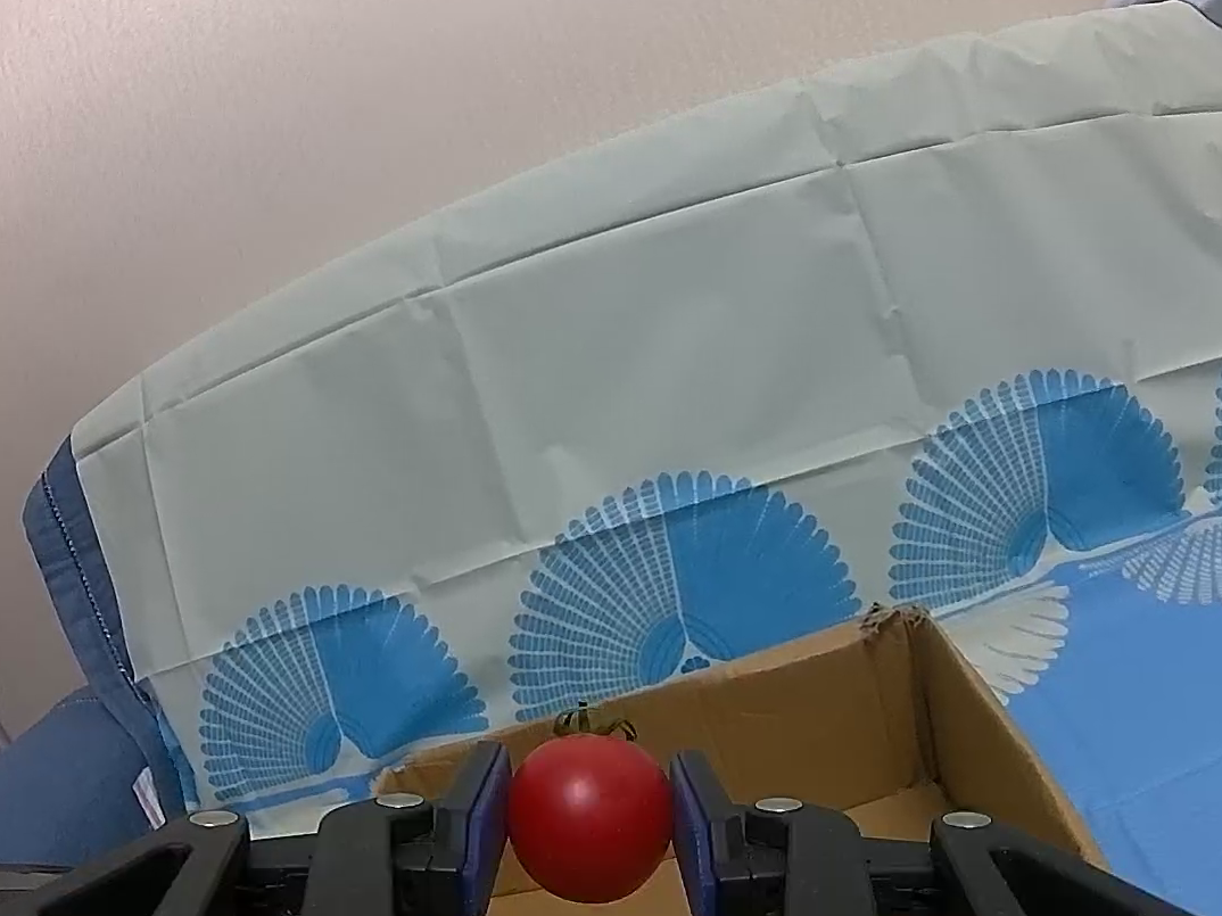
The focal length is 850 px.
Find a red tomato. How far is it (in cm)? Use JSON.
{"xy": [587, 815], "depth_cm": 12.8}
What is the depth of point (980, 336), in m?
0.581
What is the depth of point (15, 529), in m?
0.911
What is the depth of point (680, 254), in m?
0.607
